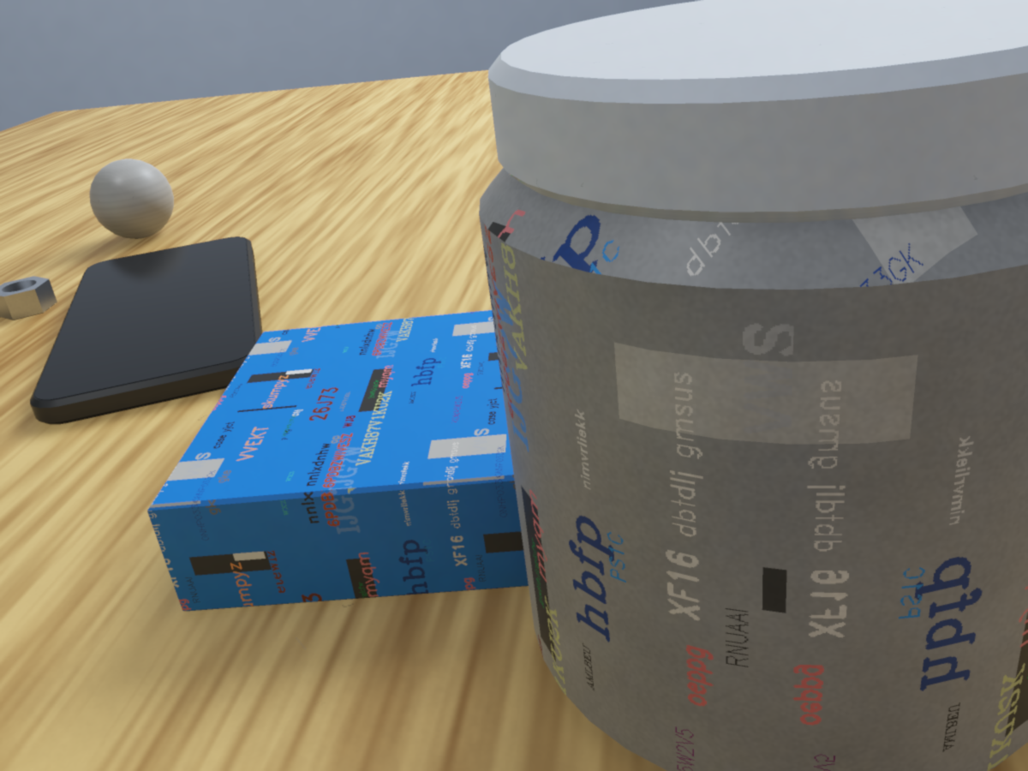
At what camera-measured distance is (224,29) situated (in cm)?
288.5

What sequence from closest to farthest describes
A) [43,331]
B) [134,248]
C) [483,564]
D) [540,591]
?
1. [540,591]
2. [483,564]
3. [43,331]
4. [134,248]

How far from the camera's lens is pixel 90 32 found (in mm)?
2727

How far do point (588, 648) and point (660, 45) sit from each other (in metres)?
0.08

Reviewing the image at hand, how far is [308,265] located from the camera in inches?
14.92

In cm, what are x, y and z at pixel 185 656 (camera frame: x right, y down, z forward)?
(-6.3, 5.2, 17.7)

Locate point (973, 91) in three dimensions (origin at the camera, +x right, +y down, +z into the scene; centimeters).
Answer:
(4.3, -2.8, 8.7)

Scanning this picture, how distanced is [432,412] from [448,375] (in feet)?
0.06

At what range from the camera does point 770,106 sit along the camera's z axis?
0.09 m

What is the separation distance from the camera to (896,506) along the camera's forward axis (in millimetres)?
103

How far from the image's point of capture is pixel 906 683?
0.12 metres

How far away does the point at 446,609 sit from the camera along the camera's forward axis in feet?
0.59

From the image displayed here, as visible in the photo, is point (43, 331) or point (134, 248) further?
point (134, 248)

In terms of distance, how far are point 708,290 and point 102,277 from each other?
13.08 inches

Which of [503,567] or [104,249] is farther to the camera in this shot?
[104,249]

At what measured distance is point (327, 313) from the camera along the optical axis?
0.33 m

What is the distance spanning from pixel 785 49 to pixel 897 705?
0.268ft
